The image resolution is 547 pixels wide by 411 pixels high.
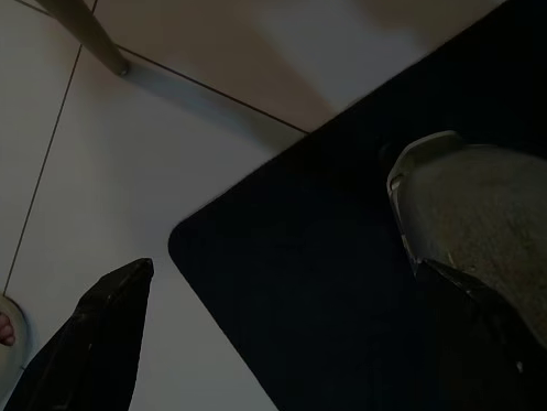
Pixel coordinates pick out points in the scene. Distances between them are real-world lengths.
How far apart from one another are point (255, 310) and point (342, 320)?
0.108m

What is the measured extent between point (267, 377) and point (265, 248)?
17.3cm

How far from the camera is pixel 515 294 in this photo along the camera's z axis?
10.6cm

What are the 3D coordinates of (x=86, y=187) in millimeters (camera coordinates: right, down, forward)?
(-234, -22, 541)

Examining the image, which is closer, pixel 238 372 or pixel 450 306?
pixel 450 306

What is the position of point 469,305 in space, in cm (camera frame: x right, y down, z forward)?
(3.8, 2.0, 8.7)

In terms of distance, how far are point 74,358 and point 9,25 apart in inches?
22.58

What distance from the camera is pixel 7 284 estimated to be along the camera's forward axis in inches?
22.85

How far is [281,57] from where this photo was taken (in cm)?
49.8

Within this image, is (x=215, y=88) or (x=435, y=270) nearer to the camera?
(x=435, y=270)

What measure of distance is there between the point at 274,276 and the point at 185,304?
121 mm

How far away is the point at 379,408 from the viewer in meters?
0.563

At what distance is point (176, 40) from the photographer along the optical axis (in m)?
0.501

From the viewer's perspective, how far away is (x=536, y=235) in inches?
4.50

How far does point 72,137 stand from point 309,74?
295 mm

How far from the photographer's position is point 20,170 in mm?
544

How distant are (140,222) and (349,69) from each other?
30.5 centimetres

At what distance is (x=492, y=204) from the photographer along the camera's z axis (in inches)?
5.16

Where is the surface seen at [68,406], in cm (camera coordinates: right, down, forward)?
(-3.1, 3.0, 6.3)

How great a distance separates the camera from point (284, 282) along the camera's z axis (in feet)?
1.774

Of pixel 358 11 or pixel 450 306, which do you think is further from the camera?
pixel 358 11
